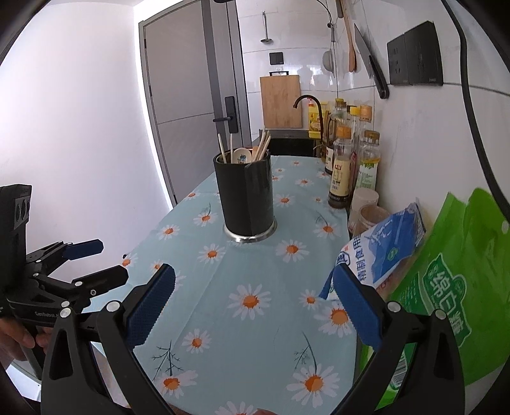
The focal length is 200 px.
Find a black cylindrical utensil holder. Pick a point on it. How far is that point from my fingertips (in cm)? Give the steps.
Where the fingertips would meet: at (254, 265), depth ~ 12.9 cm
Black cylindrical utensil holder: at (245, 186), depth ~ 33.3 cm
Ahead = object depth - fingertip depth = 33.3 - 12.9 = 20.4 cm
Right of the fingertips ~ -1.4 cm
Down from the fingertips ~ -7.9 cm
Straight-line distance = sqrt(ahead**2 + right**2 + down**2) = sqrt(20.4**2 + (-1.4)**2 + (-7.9)**2) = 21.9 cm
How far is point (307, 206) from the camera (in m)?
0.483
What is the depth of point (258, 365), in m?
0.188
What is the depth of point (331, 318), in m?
0.232
